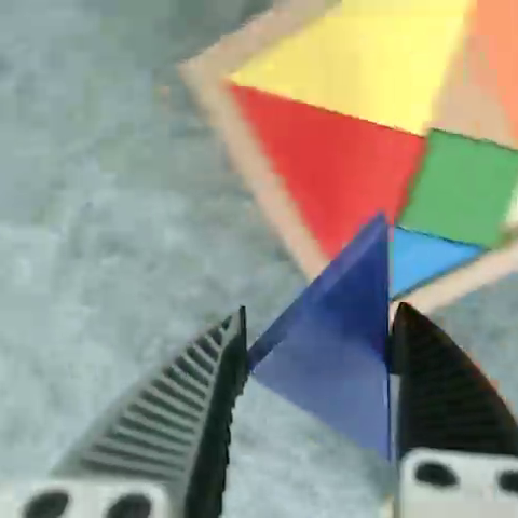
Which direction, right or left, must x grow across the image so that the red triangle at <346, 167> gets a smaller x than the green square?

right

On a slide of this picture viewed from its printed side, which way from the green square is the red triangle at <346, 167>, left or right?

left

